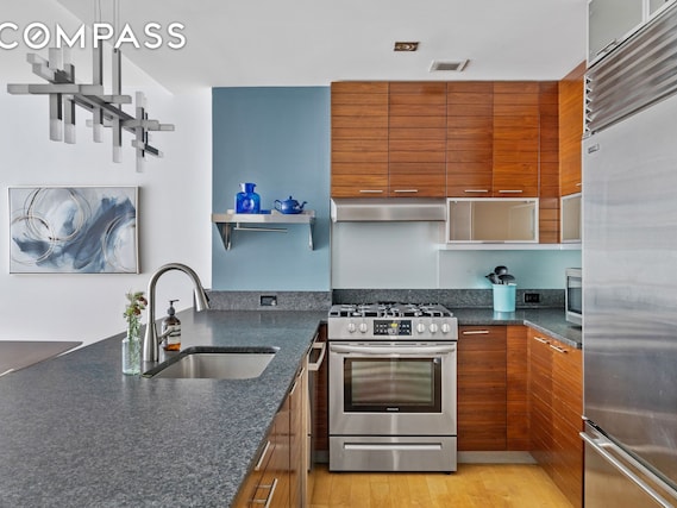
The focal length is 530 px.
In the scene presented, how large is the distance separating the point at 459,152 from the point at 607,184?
1.71 m

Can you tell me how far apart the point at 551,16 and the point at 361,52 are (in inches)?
41.4

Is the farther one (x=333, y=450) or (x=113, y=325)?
(x=113, y=325)

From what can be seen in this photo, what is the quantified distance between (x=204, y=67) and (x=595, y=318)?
2691 mm

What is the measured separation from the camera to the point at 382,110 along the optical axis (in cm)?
362

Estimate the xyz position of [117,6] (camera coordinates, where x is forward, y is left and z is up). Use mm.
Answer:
(2489, 1034, 1157)

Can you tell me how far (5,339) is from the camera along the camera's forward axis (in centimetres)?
412

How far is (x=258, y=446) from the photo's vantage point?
1181 mm

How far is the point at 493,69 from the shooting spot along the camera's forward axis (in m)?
3.37

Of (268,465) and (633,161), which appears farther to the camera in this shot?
(633,161)

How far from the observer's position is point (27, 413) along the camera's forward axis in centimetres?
140

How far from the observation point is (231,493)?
0.95 m

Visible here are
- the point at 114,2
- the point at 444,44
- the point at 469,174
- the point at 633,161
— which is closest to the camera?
the point at 633,161

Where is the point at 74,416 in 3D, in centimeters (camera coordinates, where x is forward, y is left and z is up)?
(137, 68, -42)

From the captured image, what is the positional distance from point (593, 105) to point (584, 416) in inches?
52.9

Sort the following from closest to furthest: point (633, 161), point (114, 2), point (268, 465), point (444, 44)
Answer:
point (268, 465)
point (633, 161)
point (114, 2)
point (444, 44)

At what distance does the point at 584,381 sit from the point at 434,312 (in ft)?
3.93

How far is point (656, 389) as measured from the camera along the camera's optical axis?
164cm

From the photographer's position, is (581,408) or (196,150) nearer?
(581,408)

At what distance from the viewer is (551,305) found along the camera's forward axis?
3.85 meters

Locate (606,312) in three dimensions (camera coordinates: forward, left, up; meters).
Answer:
(2.00, -1.03, -0.22)

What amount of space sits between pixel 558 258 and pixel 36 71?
3474 mm

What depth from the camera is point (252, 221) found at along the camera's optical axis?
3.46m
